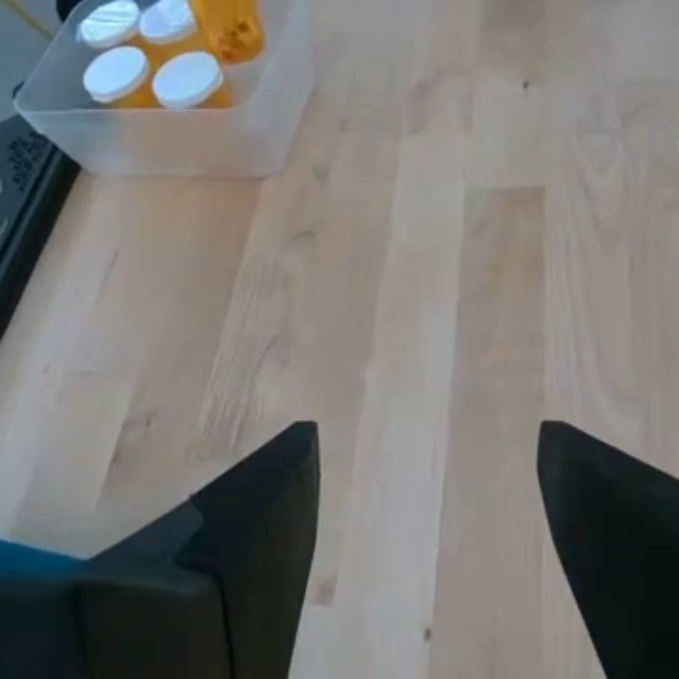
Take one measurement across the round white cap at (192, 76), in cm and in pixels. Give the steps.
Real size ≈ 4.4 cm
Edge pixels: (158, 99), (216, 61)
Apparent size = √((216 − 158)² + (99 − 61)²) = 69 px
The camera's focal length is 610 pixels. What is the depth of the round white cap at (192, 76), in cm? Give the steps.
Distance = focal length × real size ÷ apparent size = 610 × 4.4 ÷ 69 = 38.9 cm
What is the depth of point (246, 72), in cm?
41.6
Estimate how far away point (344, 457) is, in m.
0.315
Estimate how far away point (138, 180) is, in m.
0.446
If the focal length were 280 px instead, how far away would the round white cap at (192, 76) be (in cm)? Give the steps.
Distance = focal length × real size ÷ apparent size = 280 × 4.4 ÷ 69 = 17.9 cm
